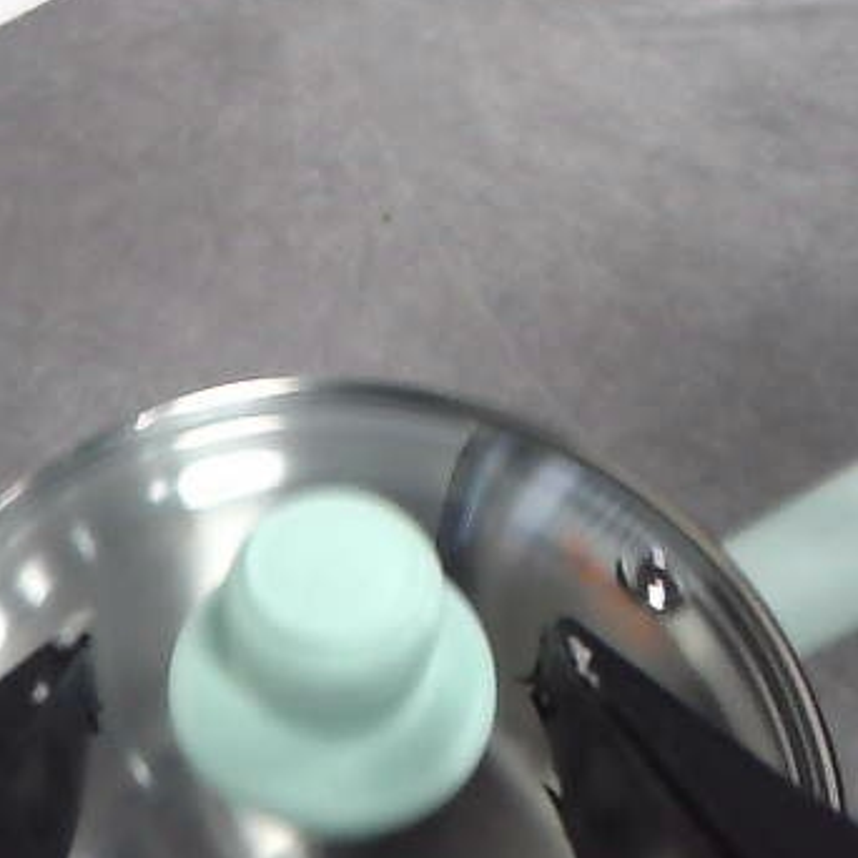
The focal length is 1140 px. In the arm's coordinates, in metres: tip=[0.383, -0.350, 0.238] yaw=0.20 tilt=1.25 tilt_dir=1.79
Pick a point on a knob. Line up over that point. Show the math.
Knob: pixel (332, 656)
Where the gripper would land: (337, 819)
Error right in the picture: about 0.000 m
Error up in the picture: about 0.011 m
Picture right, in the arm's axes = (cos(yaw), sin(yaw)) = (cos(0.20), sin(0.20)) = (0.980, 0.199)
Picture up, in the arm's axes = (-sin(yaw), cos(yaw)) = (-0.199, 0.980)
Move = error right * picture right + error up * picture up = 0.000 * (0.980, 0.199) + 0.011 * (-0.199, 0.980) = (-0.002, 0.011) m
New position = tip + move = (0.383, -0.350) + (-0.002, 0.011) = (0.381, -0.339) m
Length of the move = sqrt((-0.002)^2 + 0.011^2) = 0.011 m
Lined up before moving (within 0.02 m)? 0.011 < 0.02, so yes
